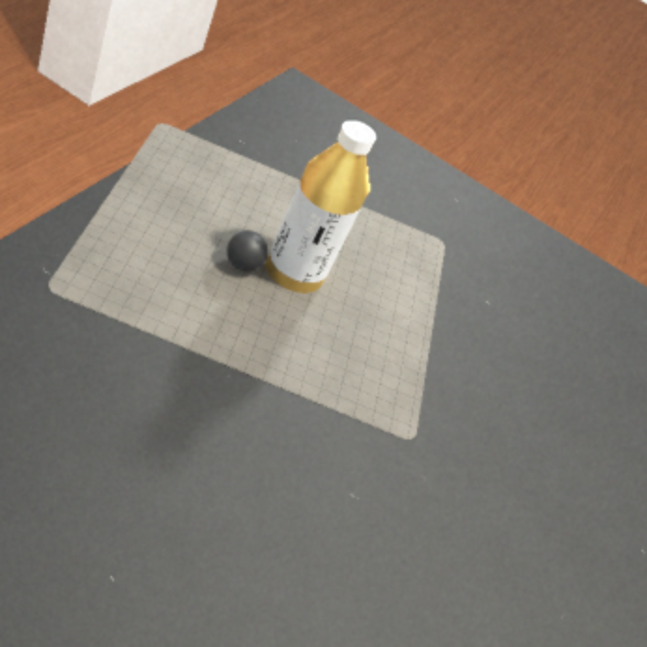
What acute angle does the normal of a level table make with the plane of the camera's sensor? 41 degrees
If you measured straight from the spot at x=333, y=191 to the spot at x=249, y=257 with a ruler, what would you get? 11 centimetres
